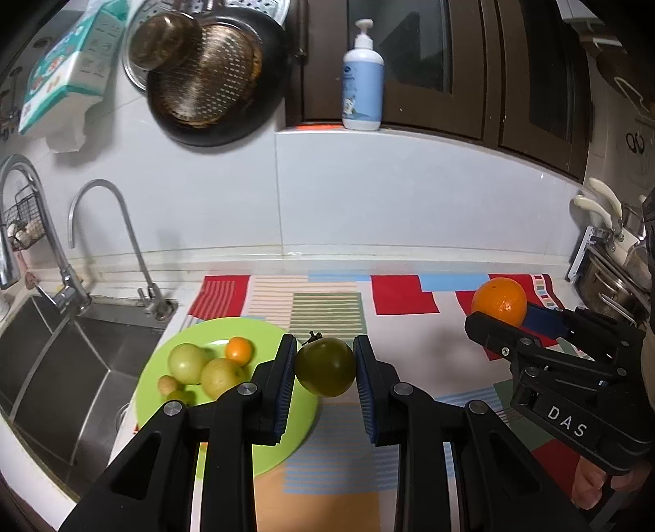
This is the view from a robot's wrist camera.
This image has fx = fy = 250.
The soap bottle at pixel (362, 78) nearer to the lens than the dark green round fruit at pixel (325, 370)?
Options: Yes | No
No
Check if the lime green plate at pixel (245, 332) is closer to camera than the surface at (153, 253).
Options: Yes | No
Yes
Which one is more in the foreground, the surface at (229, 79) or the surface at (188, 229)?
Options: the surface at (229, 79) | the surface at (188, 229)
the surface at (229, 79)
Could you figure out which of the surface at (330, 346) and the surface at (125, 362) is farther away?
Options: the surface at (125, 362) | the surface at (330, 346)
the surface at (125, 362)
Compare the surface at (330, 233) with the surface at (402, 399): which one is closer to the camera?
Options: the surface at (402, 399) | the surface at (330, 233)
the surface at (402, 399)
